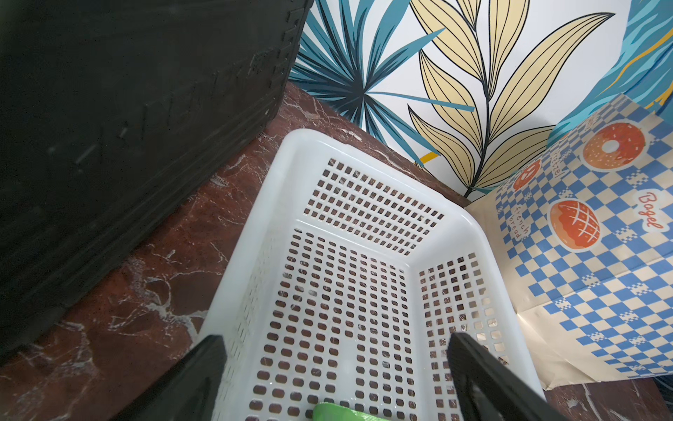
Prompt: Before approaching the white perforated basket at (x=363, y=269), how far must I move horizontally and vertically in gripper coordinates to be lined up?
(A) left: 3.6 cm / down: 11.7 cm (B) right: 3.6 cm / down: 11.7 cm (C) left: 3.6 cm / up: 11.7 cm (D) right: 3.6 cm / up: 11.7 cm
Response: B

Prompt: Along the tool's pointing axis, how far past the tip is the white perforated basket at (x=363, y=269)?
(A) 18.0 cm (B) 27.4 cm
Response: A

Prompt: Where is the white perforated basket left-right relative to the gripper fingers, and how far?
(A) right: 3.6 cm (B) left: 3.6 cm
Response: A

